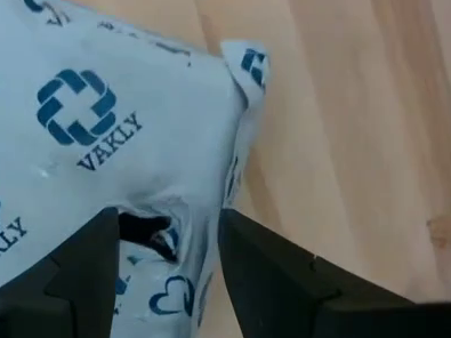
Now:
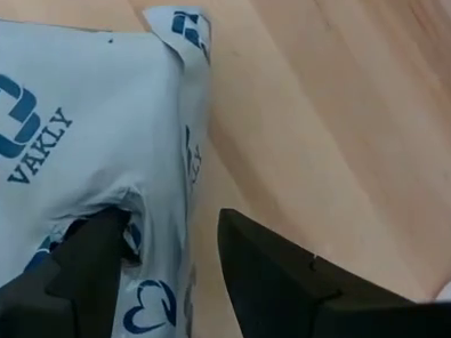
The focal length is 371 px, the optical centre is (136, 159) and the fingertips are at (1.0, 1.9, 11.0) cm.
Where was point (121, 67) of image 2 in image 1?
[194, 91]
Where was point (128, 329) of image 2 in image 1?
[152, 309]
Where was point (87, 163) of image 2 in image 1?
[146, 166]
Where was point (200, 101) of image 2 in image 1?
[250, 136]
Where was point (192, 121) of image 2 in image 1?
[241, 153]
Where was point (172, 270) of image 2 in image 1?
[197, 268]
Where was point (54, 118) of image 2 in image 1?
[127, 119]
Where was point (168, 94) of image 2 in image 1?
[227, 124]
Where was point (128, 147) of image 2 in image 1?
[184, 162]
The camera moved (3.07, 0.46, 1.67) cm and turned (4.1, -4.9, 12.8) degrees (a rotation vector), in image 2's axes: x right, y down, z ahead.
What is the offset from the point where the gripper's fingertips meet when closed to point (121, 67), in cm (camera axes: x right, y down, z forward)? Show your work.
Same point in image 1: (194, 91)
Lens distortion: small
Without the rotation = (194, 91) rotated by (-4.1, 4.9, -12.8) degrees = (212, 102)
Shift in x = 212 - 121 = 91 px
Pixels from centre = 212 - 136 = 76 px
Depth = (focal length * move right - pixels from centre * move ahead) / shift = (371 * 3.07 - 76 * 1.67) / 91 = (1138.97 - 126.92) / 91 = 1012.05 / 91 = 11.1 cm
Right of the camera = (x - centre x) * depth / focal length = (121 - 136) * 11.1 / 371 = -0.4 cm
Down from the camera = (y - centre y) * depth / focal length = (67 - 159) * 11.1 / 371 = -2.8 cm
From the fingertips = (right, down, depth) - fingertips = (-0.4, -2.8, 11.1) - (1.0, 1.9, 11.0) = (-1.4, -4.7, 0.1) cm
Between the fingers? no
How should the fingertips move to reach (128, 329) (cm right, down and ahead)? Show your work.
Same point in image 1: (152, 309)
Lens distortion: small
Without the rotation = (152, 309) rotated by (-4.1, 4.9, -12.8) degrees = (222, 331)
Shift in x = 222 - 128 = 94 px
Pixels from centre = 222 - 136 = 86 px
Depth = (focal length * move right - pixels from centre * move ahead) / shift = (371 * 3.07 - 86 * 1.67) / 94 = (1138.97 - 143.62) / 94 = 995.35 / 94 = 10.6 cm
Right of the camera = (x - centre x) * depth / focal length = (128 - 136) * 10.6 / 371 = -0.2 cm
Down from the camera = (y - centre y) * depth / focal length = (329 - 159) * 10.6 / 371 = 4.9 cm
From the fingertips = (right, down, depth) - fingertips = (-0.2, 4.9, 10.6) - (1.0, 1.9, 11.0) = (-1.2, 3.0, -0.4) cm
Between the fingers? no
